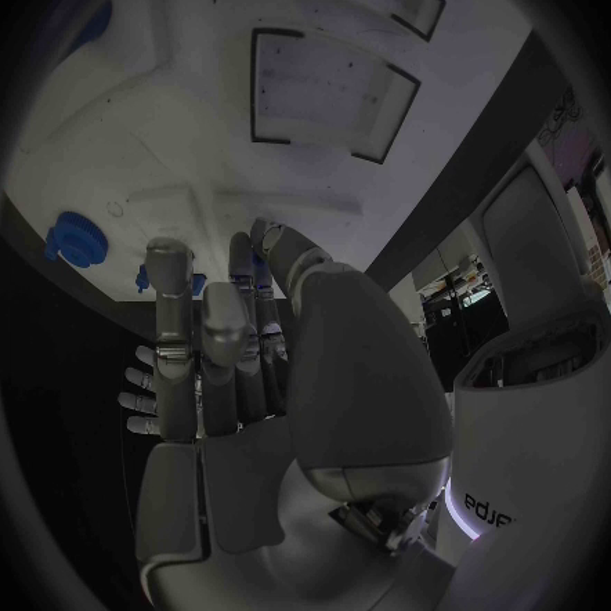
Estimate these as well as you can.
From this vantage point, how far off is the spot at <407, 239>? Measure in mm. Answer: Around 182 mm.
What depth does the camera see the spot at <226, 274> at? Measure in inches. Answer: Around 7.7 in.
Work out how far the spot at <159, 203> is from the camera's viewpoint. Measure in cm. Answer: Around 9.8 cm.
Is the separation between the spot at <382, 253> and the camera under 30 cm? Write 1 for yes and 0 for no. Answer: 1
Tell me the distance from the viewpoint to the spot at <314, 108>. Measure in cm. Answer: Around 6.2 cm.
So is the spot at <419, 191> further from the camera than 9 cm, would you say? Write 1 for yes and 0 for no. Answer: 1
